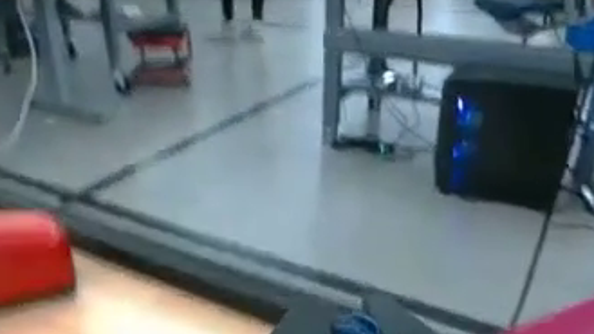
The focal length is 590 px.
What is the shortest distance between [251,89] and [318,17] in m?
1.959

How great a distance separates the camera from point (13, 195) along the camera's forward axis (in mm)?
441

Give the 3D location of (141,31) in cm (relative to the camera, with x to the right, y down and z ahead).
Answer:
(-93.9, -81.1, 358.3)

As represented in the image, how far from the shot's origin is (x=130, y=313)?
340mm

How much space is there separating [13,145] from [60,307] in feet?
8.914

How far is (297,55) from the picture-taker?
4.315 metres

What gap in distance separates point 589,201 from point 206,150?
5.383ft

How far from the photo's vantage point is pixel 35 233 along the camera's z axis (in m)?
0.337

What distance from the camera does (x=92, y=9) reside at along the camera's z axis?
3660 mm

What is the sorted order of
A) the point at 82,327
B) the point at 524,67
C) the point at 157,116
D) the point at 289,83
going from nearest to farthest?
the point at 82,327 → the point at 524,67 → the point at 157,116 → the point at 289,83

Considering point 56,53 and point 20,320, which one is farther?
point 56,53

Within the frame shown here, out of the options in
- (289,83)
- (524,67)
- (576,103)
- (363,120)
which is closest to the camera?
(576,103)

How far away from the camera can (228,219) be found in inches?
84.65

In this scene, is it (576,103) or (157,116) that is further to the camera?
(157,116)

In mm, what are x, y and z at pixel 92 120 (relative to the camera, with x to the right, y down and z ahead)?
(-1074, -244, 3080)

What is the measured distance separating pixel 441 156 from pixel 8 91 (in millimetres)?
2615

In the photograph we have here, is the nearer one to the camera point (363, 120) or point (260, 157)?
point (260, 157)

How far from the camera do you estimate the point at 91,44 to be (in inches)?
159.19

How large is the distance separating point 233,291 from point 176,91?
333.4cm

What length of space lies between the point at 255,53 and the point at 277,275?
13.503ft

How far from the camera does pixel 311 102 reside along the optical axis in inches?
132.98

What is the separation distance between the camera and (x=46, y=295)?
1.129ft

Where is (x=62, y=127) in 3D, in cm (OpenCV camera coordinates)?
(-119.8, -20.0, 297.8)
